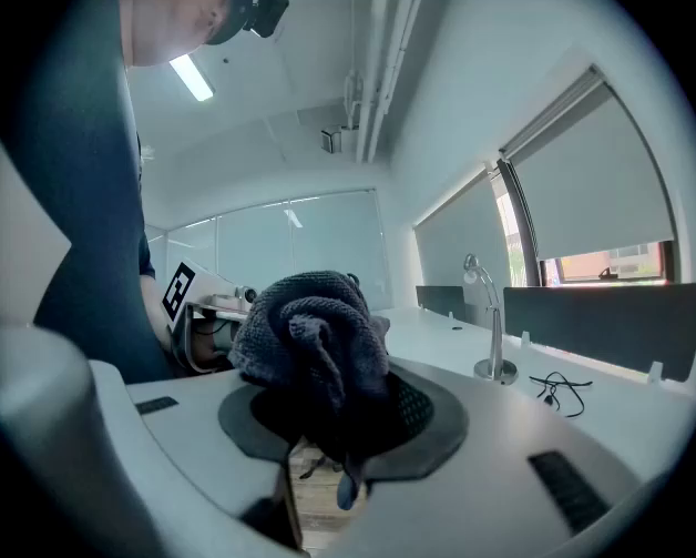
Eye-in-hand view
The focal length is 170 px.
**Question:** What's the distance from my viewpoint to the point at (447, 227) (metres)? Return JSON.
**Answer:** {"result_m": 1.35}

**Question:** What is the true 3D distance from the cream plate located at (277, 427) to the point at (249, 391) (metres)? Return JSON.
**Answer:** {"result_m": null}

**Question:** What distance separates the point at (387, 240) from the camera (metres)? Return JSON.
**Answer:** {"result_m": 2.12}

